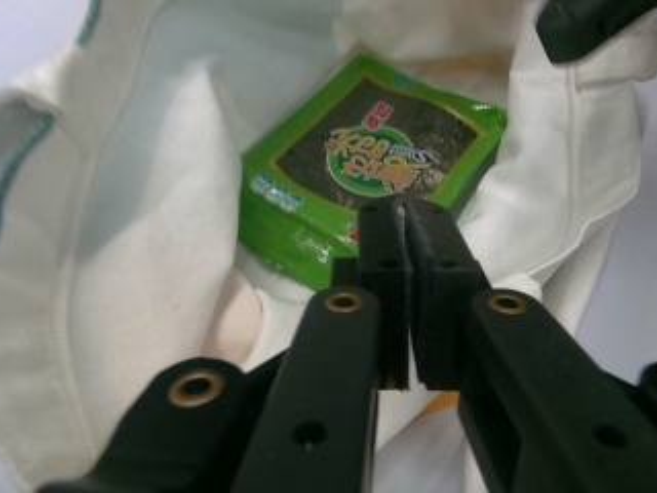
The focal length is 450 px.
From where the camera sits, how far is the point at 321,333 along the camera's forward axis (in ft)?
0.232

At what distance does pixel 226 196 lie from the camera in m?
0.182

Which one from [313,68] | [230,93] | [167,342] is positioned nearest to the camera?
[167,342]

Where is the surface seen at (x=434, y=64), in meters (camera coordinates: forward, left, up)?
(0.291, -0.071, 0.121)

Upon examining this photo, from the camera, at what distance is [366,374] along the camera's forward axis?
6.1 centimetres

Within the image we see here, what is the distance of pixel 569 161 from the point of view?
20.6 cm

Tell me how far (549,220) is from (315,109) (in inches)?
5.60

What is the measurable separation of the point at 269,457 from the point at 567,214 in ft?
0.658

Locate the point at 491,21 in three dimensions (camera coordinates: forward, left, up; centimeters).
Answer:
(27.1, -10.3, 14.2)

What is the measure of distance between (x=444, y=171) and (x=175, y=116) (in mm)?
135

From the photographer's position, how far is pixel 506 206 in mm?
207

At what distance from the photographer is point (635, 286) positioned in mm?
230

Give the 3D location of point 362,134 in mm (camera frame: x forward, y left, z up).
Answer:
(254, -20, 64)

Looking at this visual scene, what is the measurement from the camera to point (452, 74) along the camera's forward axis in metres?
0.295

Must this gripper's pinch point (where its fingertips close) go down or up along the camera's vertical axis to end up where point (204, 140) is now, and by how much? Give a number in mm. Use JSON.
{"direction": "up", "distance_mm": 38}

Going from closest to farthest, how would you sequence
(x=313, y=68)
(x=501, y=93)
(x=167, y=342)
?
(x=167, y=342), (x=313, y=68), (x=501, y=93)

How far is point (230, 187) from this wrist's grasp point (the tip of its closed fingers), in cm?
9.8

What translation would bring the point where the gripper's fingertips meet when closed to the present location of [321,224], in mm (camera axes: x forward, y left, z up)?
(110, 18, 6)

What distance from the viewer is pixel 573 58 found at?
0.533 feet

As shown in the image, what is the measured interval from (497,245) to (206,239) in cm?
12.4

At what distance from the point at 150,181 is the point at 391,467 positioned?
151mm

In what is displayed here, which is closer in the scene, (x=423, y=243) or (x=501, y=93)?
(x=423, y=243)

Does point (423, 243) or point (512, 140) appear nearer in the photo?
point (423, 243)

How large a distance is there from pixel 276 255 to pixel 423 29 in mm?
176

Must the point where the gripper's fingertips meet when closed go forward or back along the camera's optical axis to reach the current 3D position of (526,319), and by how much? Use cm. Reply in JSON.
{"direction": "back", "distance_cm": 3.7}

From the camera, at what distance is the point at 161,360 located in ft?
0.511
